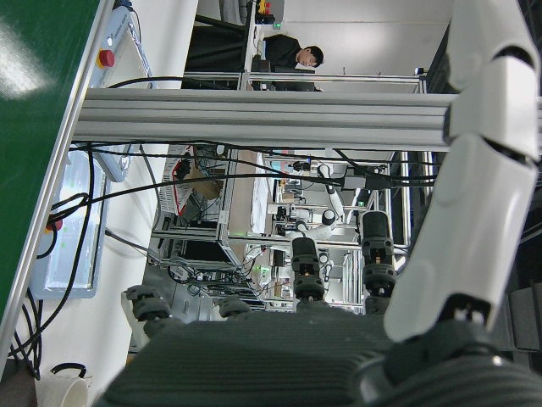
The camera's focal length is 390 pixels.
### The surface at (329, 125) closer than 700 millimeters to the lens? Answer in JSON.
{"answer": true}

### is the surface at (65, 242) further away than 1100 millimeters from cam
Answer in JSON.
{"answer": false}

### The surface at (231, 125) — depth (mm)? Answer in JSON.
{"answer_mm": 457}

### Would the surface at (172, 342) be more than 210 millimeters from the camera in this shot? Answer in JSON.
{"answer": false}

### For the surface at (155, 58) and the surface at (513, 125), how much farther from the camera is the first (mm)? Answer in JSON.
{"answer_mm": 1033}

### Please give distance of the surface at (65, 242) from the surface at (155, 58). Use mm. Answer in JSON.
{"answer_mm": 638}

